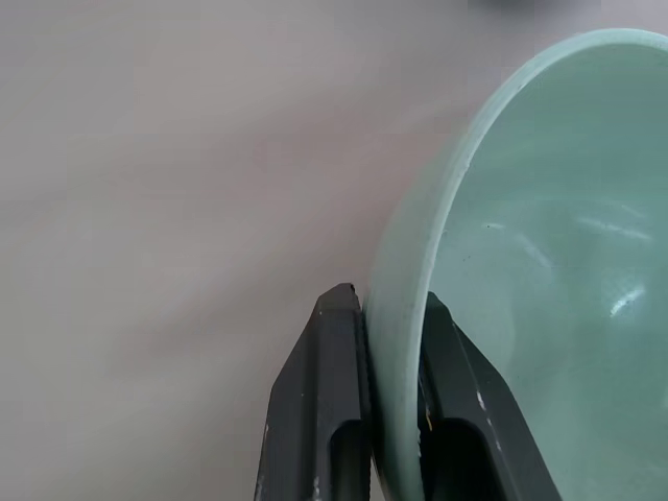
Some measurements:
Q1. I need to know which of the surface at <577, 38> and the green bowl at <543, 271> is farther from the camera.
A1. The green bowl at <543, 271> is further.

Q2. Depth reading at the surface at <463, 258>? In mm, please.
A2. It's about 124 mm away.

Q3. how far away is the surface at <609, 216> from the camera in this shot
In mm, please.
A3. Around 133 mm.

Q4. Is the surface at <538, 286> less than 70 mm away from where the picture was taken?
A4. No

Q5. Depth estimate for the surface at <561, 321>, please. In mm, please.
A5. Looks like 134 mm.

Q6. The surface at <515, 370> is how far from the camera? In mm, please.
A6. Somewhere near 131 mm.

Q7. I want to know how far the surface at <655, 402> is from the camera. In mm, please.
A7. I'd estimate 135 mm.

